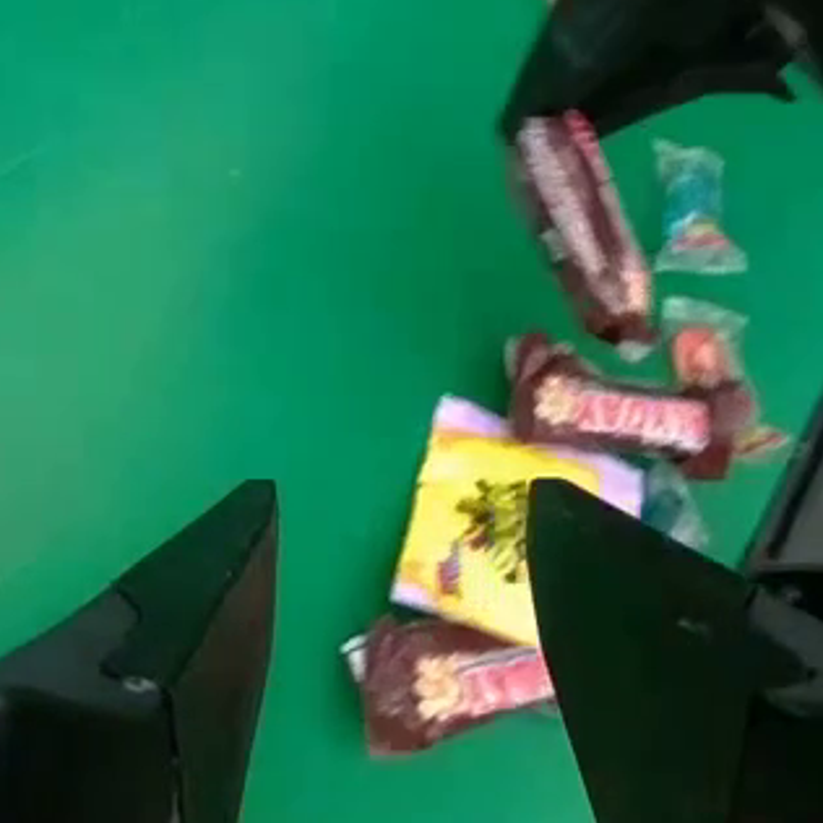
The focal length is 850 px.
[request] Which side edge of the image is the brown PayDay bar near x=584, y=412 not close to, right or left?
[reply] Left
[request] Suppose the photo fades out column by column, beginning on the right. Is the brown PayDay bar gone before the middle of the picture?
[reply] Yes
